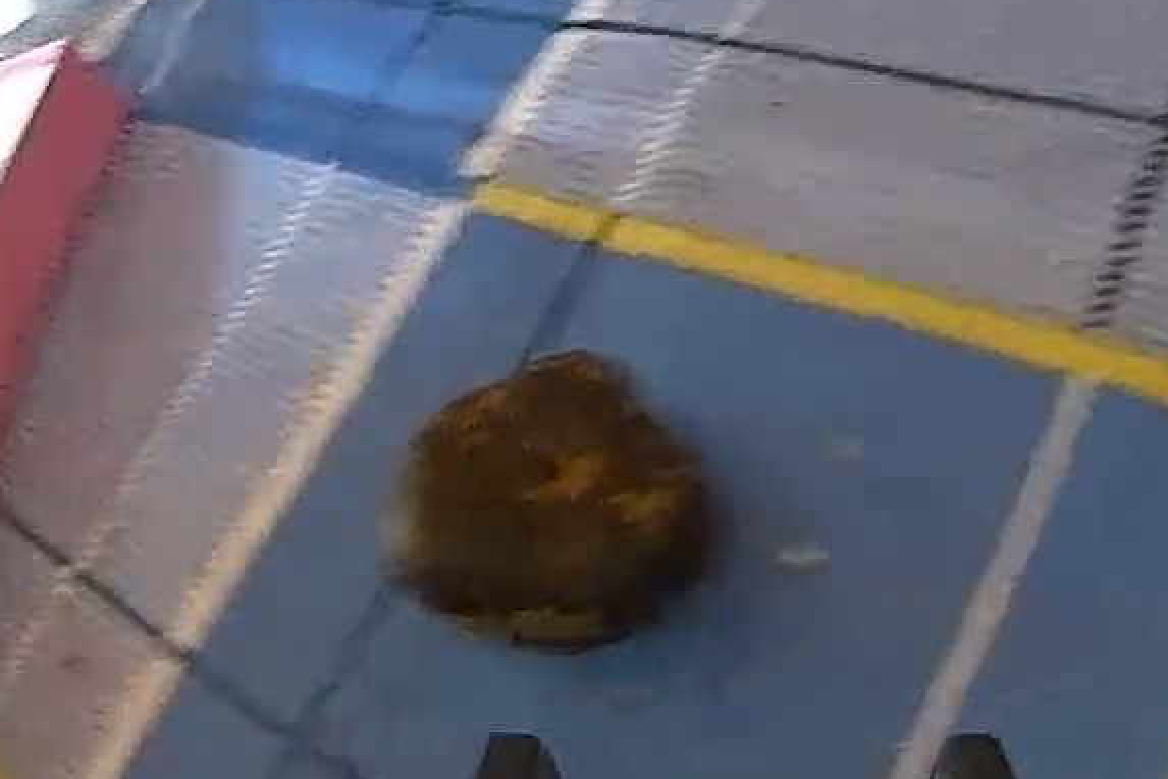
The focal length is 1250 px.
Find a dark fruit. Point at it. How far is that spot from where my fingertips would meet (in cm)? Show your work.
Where the fingertips would meet: pixel (751, 778), depth ≈ 12.9 cm
Dark fruit: pixel (555, 500), depth ≈ 17.5 cm
Ahead = object depth − fingertip depth = 17.5 − 12.9 = 4.6 cm
Right of the fingertips ≈ -2.7 cm
Down from the fingertips ≈ -2.7 cm
Total distance = √(ahead² + right² + down²) = √(4.6² + (-2.7)² + (-2.7)²) = 6.0 cm
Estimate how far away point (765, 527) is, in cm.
19.3
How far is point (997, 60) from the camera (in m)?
0.222
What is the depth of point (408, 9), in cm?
28.9
